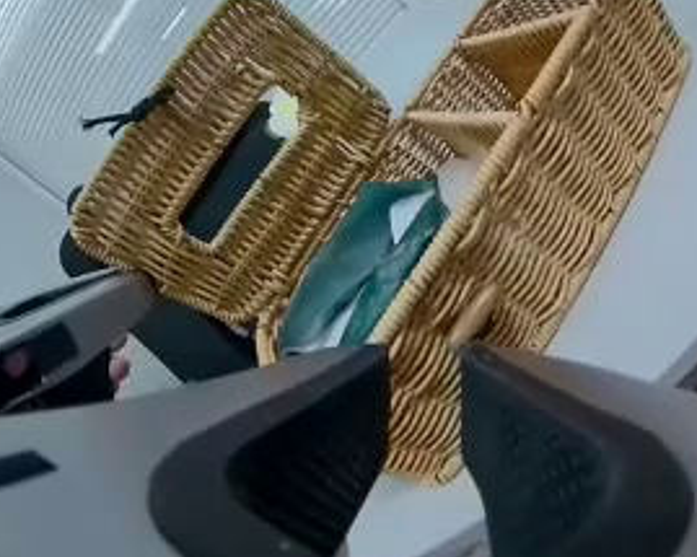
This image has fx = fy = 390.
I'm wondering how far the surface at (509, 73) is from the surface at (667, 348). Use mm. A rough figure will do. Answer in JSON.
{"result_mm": 191}
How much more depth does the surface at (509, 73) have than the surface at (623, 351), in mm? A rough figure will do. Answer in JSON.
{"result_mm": 68}
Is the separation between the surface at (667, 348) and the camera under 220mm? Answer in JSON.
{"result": true}
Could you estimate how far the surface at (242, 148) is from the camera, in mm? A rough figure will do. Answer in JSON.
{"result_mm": 947}
